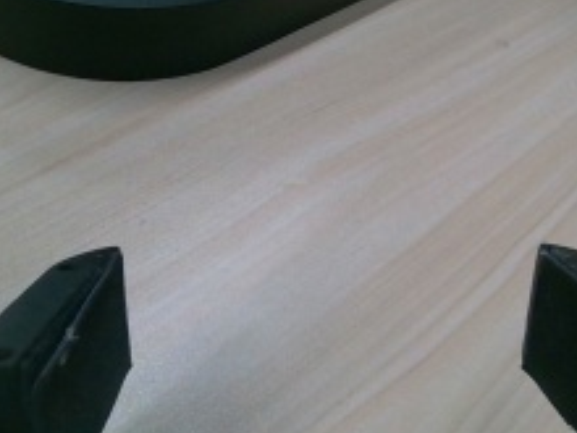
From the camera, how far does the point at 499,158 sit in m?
0.209

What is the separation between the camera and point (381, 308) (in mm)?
166

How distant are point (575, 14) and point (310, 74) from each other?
5.70 inches

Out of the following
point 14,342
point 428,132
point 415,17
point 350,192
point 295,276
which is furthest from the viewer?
point 415,17

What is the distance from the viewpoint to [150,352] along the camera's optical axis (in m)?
0.144

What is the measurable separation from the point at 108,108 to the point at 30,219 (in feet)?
0.151

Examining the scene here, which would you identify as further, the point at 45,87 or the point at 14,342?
the point at 45,87

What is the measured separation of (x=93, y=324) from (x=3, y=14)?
12.9cm

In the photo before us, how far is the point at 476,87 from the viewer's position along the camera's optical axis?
0.227 metres

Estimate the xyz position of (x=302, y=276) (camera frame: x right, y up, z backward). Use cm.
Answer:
(0.4, -1.8, -16.5)

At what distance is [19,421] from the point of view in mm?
63

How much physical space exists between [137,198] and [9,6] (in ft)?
0.219

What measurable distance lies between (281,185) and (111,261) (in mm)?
96

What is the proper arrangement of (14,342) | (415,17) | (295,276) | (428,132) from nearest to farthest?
(14,342), (295,276), (428,132), (415,17)

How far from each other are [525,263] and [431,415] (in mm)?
64

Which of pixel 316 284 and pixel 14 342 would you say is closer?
pixel 14 342

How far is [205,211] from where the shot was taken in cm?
17.1

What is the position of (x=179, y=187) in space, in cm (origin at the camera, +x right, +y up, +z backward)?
(-3.3, 0.9, -17.3)

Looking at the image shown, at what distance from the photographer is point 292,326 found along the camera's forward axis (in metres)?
0.156

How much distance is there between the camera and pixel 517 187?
203 mm

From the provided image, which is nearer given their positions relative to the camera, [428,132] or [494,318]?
[494,318]

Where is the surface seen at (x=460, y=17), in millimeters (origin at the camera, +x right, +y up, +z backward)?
(73, 85, -250)

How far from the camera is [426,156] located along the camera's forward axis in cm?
20.2
